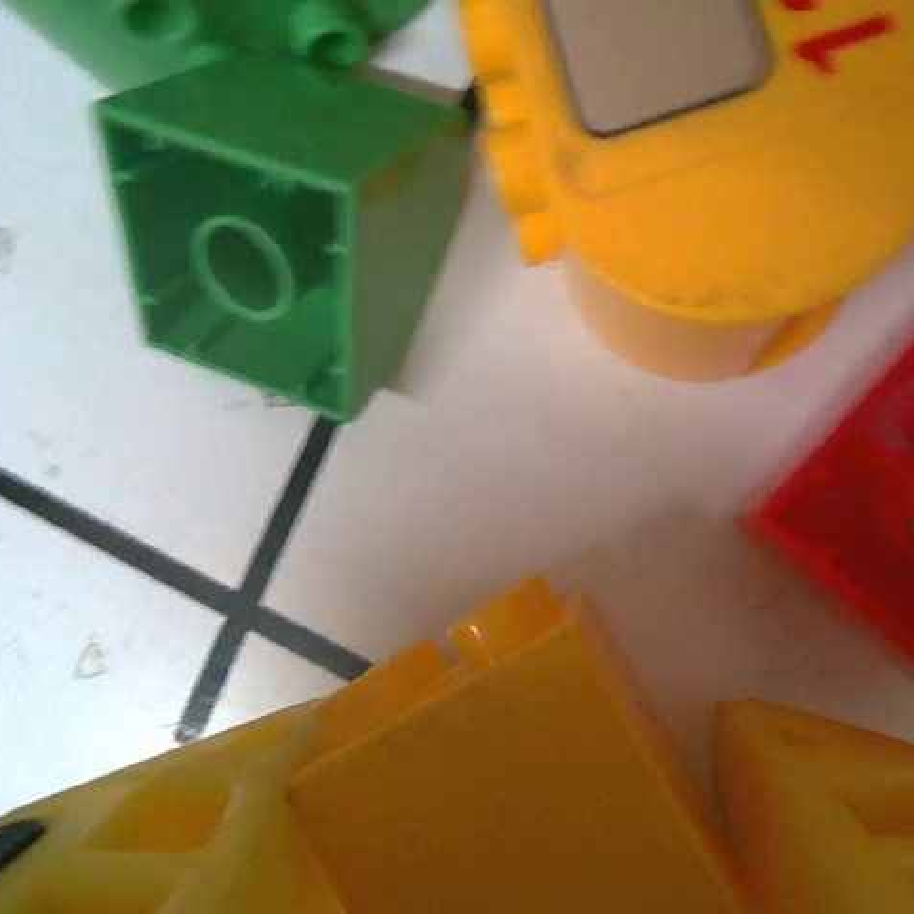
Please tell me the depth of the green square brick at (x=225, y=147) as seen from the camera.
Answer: Approximately 0.077 meters.
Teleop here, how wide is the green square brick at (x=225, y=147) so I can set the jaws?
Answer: Approximately 0.039 meters.
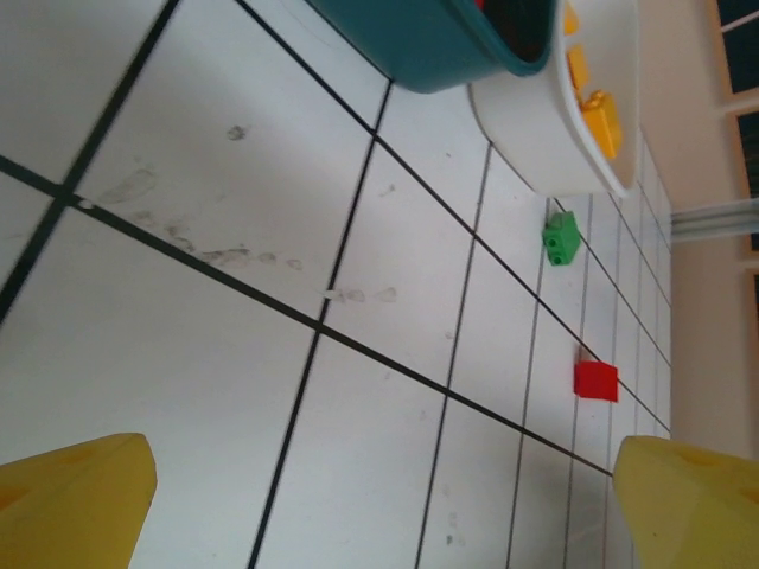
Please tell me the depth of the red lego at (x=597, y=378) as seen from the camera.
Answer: Approximately 0.397 meters.
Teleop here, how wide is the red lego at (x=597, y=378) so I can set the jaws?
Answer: Approximately 0.038 meters.
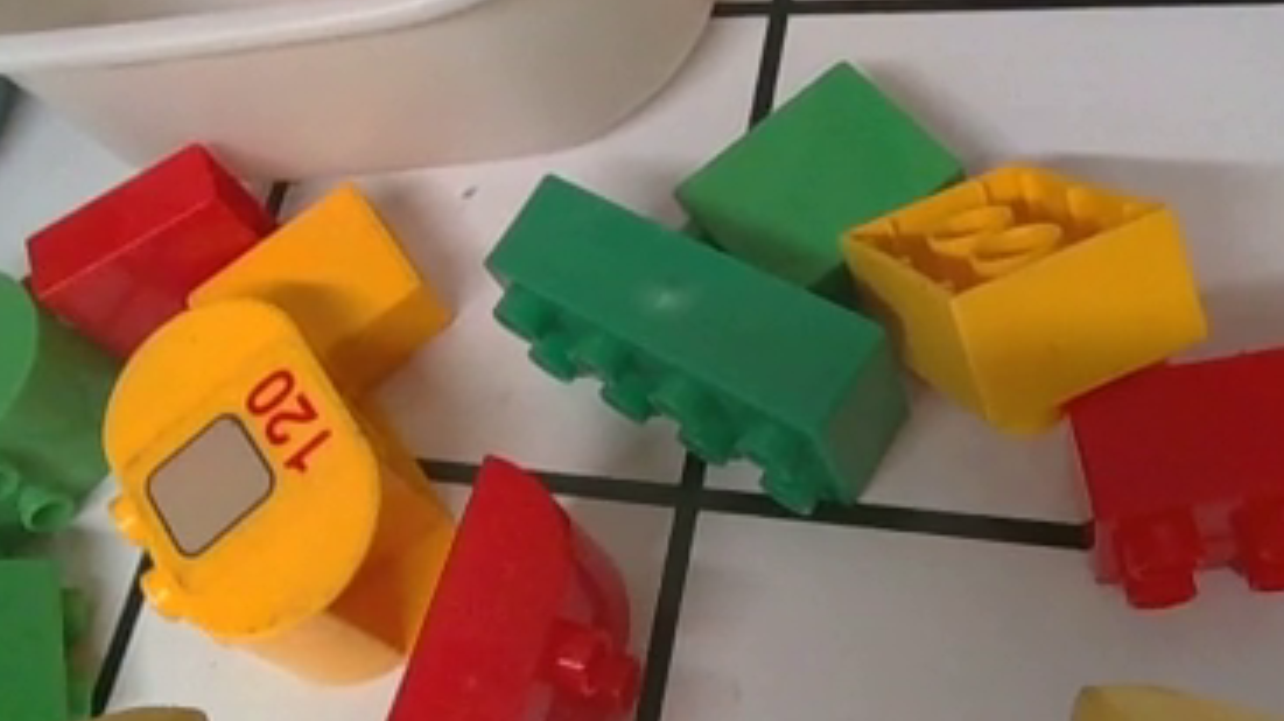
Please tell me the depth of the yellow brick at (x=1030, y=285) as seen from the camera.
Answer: Approximately 0.176 meters.
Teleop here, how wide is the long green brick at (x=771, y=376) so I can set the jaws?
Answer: Approximately 0.026 meters.
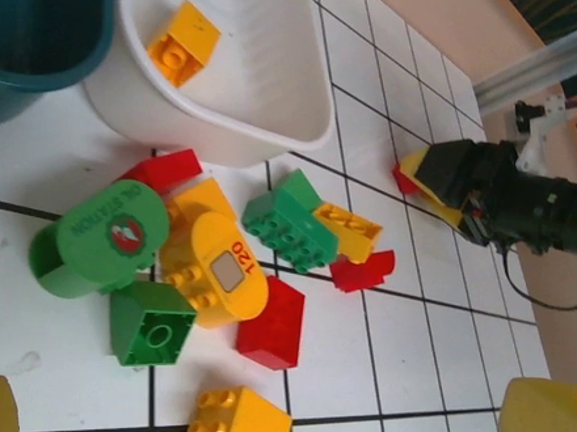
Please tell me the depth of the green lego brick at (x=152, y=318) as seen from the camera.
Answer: Approximately 0.249 meters.
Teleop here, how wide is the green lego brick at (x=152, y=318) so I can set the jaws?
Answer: Approximately 0.040 meters.
